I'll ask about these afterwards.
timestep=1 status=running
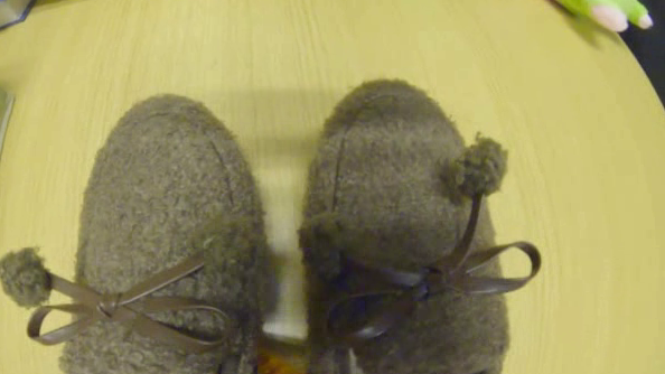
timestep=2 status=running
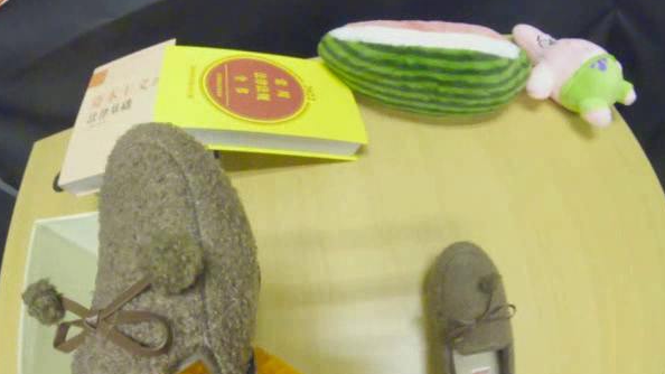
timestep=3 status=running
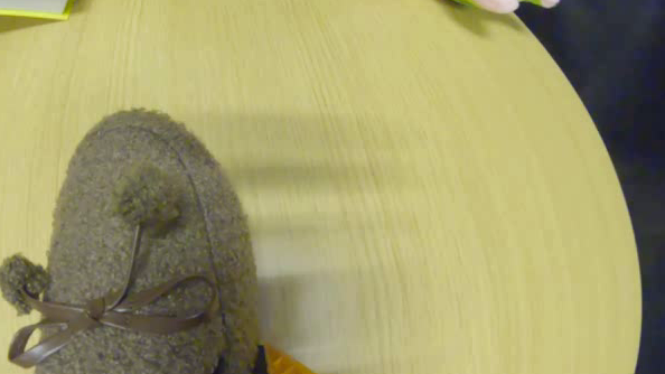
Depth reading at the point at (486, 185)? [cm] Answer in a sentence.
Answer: Its depth is about 25.0 cm.
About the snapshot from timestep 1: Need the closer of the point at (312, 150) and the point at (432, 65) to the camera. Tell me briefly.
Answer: The point at (312, 150), I think.
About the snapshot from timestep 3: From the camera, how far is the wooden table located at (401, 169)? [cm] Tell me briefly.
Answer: Looks like 22.9 cm.
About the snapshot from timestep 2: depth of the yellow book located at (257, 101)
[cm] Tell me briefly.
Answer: Around 42.8 cm.
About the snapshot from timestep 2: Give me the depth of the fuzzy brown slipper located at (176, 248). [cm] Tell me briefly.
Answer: Roughly 11.5 cm from the viewpoint.
